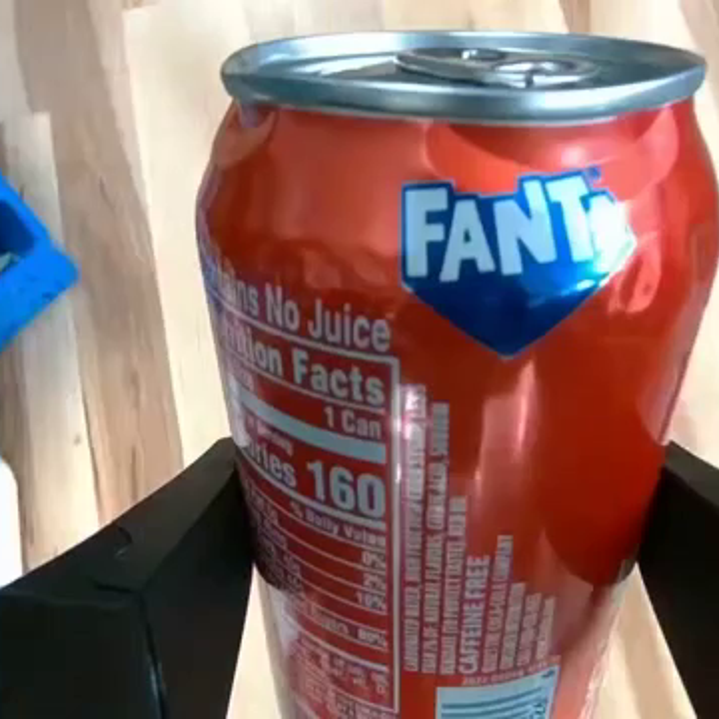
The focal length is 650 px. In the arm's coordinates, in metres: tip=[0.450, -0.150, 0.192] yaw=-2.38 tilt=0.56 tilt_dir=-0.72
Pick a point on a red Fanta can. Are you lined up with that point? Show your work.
Red Fanta can: at (458, 360)
Where the gripper would land: (460, 469)
Offset right in the image ~ -0.002 m
Offset up in the image ~ 0.009 m
Image right, in the arm's axes = (cos(yaw), sin(yaw)) = (cos(-2.38), sin(-2.38)) = (-0.724, -0.690)
Image up, in the arm's axes = (-sin(yaw), cos(yaw)) = (0.690, -0.724)
Move = offset right * image right + offset up * image up = -0.002 * (-0.724, -0.690) + 0.009 * (0.690, -0.724) = (0.008, -0.005) m
Goal = tip + move = (0.450, -0.150) + (0.008, -0.005) = (0.458, -0.155) m
Length of the move = sqrt(0.008**2 + (-0.005)**2) = 0.009 m
Lined up (within 0.02 m)? 0.009 < 0.02, so yes
